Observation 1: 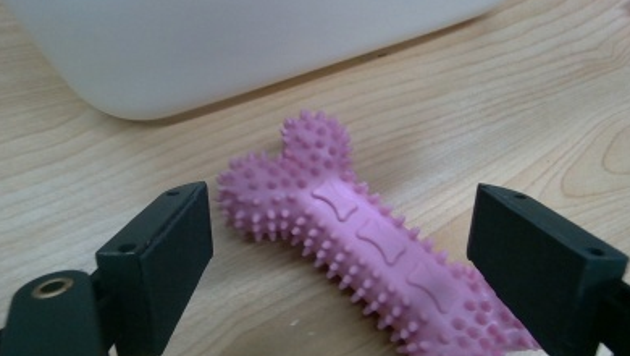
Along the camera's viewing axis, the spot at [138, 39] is 12.0 cm out.
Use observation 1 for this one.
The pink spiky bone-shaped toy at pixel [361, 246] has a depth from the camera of 12.2 cm.
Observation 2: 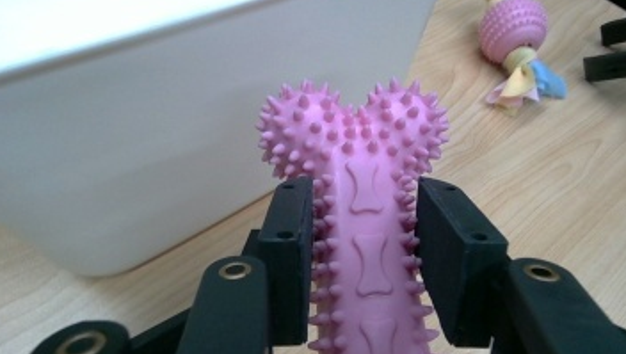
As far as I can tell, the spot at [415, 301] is 8.8 cm from the camera.
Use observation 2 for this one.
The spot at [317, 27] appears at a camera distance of 16.1 cm.
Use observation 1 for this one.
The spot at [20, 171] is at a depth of 14.5 cm.
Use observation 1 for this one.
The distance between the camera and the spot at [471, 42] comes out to 21.1 cm.
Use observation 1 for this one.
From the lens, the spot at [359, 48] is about 17.7 cm away.
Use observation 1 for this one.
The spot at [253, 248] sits 14.0 cm from the camera.
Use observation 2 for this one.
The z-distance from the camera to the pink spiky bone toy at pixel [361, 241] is 9.3 cm.
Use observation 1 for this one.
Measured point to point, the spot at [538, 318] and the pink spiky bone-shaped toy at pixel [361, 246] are 5.8 cm apart.
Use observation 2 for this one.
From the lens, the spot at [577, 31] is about 41.3 cm away.
